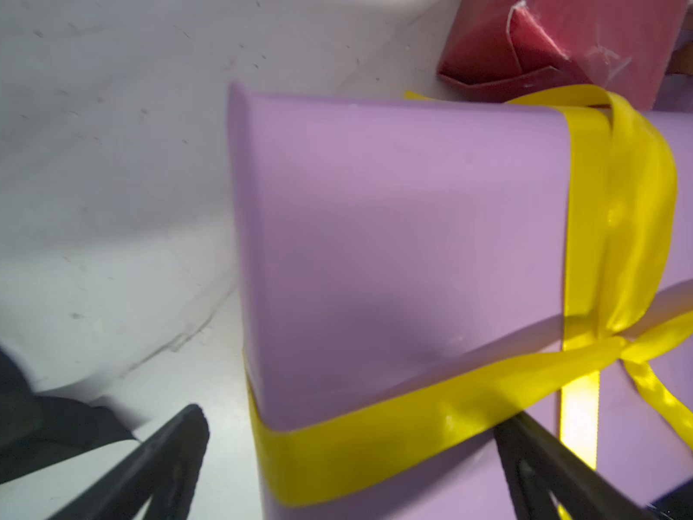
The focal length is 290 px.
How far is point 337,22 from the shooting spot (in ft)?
0.639

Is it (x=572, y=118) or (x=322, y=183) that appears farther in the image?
(x=572, y=118)

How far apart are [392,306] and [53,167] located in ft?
0.629

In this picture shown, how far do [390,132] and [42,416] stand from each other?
225 millimetres

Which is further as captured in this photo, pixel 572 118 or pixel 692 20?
pixel 692 20

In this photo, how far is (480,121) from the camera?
81 mm

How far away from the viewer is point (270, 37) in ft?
0.599

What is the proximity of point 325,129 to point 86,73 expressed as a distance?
0.170 meters

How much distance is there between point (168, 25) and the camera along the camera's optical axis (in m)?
0.165

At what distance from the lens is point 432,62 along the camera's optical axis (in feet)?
0.726

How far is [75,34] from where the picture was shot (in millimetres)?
153

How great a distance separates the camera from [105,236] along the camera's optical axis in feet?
0.548

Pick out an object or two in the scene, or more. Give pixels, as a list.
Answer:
- yellow band [351,432]

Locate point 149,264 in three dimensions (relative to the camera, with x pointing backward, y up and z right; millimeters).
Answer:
(-175, -2, -116)

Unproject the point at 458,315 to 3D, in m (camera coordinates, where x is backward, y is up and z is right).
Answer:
(-0.083, -0.015, 0.032)

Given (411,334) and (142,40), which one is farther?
(142,40)

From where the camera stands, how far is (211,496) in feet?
0.657

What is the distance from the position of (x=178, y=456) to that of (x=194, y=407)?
0.045ft
